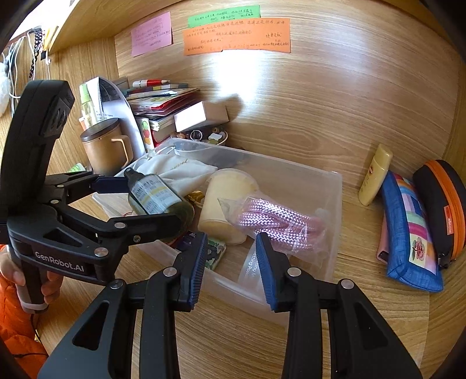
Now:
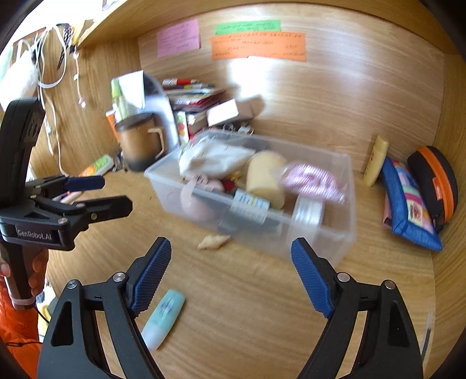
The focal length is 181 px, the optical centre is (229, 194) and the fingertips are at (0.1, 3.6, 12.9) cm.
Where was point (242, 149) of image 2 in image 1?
[202, 165]
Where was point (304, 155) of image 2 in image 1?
[284, 170]
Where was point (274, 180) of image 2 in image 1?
[224, 215]
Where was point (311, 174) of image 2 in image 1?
[275, 214]
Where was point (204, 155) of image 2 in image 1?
[158, 171]
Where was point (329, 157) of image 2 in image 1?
[315, 175]
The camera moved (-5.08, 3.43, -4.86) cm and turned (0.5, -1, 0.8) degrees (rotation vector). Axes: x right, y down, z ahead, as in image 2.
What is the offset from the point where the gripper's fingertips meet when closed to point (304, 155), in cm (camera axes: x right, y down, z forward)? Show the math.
Match in image 1: (284, 170)
Lens distortion: too large to triangulate
Depth by eye ≈ 26.6 cm
Right of the camera ≈ 11.9 cm
Down from the camera ≈ -6.2 cm
Offset = (right, down, depth) - fingertips = (11.9, -6.2, 26.6) - (0.1, 3.6, 12.9) = (11.8, -9.8, 13.7) cm
If I closed now, would that point be between the fingertips? no
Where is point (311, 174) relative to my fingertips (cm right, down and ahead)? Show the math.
Match in image 1: (275, 214)
Lens distortion: small
Without the rotation = (275, 214) rotated by (-0.5, 1, -0.8) degrees = (279, 215)
Shift in y = 215 - 174 = 41 px
Pixels from centre = 215 - 194 = 21 px
Depth = (focal length × move down - pixels from centre × move ahead) / shift = (181 × 3.43 - 21 × (-4.86)) / 41 = (620.83 - (-102.06)) / 41 = 722.89 / 41 = 17.6 cm
Right of the camera ≈ 8.7 cm
Down from the camera ≈ -2.0 cm
Offset = (right, down, depth) - fingertips = (8.7, -2.0, 17.6) - (0.1, 3.6, 12.9) = (8.6, -5.6, 4.7) cm
If I closed now, would that point be between the fingertips? no
